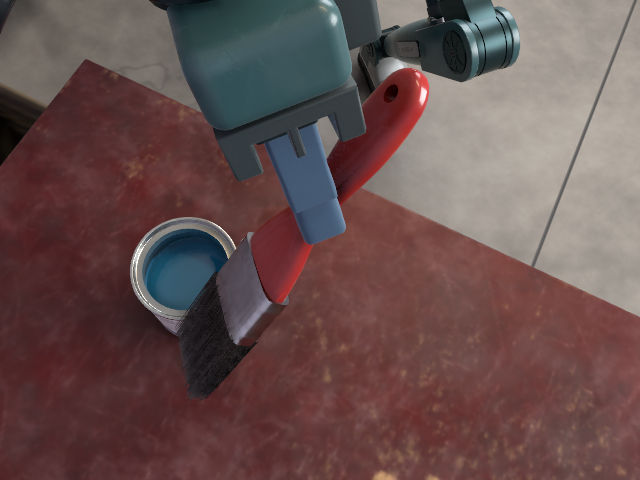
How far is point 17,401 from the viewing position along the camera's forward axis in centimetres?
43.7

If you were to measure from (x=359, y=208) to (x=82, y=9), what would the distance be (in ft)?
4.27

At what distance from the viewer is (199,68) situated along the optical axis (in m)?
0.16

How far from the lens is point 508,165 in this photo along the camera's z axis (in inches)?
54.75

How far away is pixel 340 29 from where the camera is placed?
16.7cm

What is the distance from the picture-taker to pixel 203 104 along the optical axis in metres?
0.17

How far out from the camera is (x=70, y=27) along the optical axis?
1.48 meters

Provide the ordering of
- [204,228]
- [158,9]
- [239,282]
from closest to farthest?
[239,282] < [204,228] < [158,9]

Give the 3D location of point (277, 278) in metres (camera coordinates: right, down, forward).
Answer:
(-0.022, 0.020, 0.301)

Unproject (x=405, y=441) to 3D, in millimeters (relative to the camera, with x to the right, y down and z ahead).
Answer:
(63, 149, 439)

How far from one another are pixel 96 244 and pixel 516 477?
370 mm

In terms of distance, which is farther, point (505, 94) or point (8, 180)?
point (505, 94)

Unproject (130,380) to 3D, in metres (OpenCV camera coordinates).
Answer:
(-0.142, 0.106, 0.446)

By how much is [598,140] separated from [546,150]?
13.5cm

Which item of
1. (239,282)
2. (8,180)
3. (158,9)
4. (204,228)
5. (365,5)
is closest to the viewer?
(365,5)

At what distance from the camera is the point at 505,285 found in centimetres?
48.5

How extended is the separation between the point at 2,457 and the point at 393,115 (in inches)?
14.66

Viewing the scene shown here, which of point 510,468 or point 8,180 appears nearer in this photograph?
point 510,468

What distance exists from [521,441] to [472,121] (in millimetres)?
1100

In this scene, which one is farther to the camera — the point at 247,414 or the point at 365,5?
the point at 247,414

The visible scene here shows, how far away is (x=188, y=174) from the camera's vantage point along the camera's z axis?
20.00 inches

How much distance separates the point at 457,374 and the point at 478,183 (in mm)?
978

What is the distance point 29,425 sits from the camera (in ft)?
1.42
